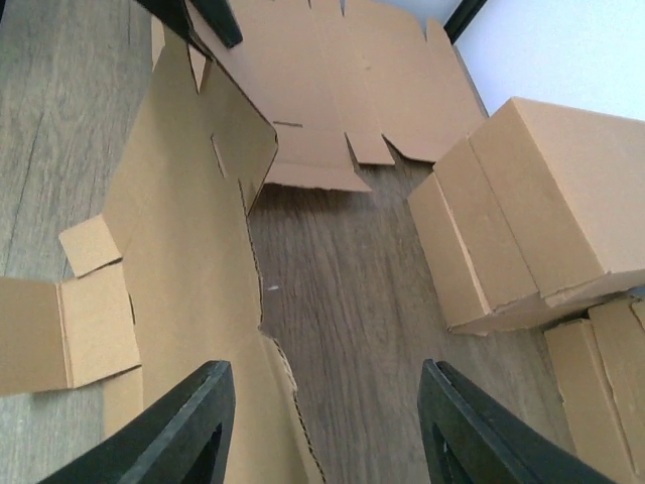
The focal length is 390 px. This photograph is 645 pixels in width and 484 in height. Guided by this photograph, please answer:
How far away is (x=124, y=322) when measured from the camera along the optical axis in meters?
0.32

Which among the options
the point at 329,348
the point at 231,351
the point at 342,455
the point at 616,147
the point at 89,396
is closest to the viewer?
the point at 231,351

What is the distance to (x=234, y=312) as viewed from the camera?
0.638 ft

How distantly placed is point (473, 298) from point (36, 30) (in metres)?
0.55

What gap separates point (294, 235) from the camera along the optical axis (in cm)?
43.0

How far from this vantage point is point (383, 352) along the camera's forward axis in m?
0.41

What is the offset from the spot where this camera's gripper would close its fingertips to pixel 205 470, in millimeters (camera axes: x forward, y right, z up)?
(-12, -26, -14)

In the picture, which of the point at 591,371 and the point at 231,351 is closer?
the point at 231,351

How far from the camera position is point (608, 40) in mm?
556

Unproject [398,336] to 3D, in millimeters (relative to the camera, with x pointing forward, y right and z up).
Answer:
(423, 84, -102)

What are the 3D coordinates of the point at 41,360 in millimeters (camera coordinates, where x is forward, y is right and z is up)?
(287, -206, -88)

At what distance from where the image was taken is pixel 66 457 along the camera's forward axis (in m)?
0.27

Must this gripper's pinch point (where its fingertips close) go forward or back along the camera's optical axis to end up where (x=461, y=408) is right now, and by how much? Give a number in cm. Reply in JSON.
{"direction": "back", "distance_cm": 2.1}

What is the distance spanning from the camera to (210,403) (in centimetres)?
8.3

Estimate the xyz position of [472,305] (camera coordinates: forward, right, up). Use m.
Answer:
(0.420, 0.162, -0.067)

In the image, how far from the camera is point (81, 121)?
39.3cm

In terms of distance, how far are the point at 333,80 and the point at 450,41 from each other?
0.40 m

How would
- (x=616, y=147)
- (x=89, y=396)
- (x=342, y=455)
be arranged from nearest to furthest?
(x=89, y=396), (x=342, y=455), (x=616, y=147)

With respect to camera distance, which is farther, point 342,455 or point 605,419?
point 605,419

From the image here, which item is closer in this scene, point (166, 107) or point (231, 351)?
point (231, 351)

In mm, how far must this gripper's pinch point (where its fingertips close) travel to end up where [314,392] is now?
285

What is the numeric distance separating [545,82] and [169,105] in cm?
63.8

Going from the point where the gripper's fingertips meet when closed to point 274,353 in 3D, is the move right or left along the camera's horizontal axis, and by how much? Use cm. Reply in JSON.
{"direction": "left", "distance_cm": 2.1}

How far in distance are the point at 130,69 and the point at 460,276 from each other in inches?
17.39

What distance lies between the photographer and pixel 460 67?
0.75m

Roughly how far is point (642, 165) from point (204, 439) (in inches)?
20.40

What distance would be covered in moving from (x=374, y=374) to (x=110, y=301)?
9.92 inches
